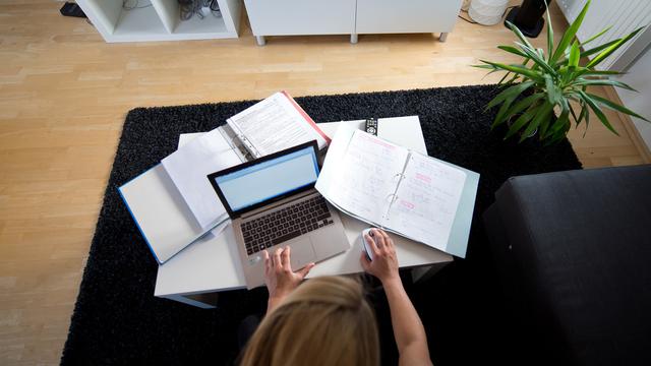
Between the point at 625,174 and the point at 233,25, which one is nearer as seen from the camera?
the point at 625,174

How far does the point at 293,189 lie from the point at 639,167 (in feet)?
3.97

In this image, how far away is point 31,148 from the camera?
5.62 ft

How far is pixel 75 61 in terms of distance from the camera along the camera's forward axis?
2.00 metres

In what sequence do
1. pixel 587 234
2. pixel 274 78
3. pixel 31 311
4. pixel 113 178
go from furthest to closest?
pixel 274 78 → pixel 113 178 → pixel 31 311 → pixel 587 234

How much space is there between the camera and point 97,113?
1.82 m

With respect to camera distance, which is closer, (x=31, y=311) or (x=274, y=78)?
(x=31, y=311)

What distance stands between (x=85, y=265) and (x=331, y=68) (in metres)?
1.65

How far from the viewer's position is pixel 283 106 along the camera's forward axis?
104 cm

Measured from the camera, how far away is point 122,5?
6.99 feet

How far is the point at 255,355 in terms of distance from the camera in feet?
1.63

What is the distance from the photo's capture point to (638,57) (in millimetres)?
1585

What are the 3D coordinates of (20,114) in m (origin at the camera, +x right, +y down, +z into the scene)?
(-1.80, -0.41, 1.82)

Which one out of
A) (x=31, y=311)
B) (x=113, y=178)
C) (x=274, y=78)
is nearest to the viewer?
(x=31, y=311)

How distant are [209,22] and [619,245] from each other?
7.83 ft

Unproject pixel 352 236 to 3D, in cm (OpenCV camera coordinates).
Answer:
(8, 16, 90)

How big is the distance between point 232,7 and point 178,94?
646 mm

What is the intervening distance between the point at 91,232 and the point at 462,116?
2.00 meters

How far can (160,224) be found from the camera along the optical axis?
0.90 m

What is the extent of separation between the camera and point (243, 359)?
525 millimetres

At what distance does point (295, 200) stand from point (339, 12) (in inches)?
53.9

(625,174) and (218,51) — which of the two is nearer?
(625,174)

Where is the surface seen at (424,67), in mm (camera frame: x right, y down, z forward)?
(616, -717, 1909)
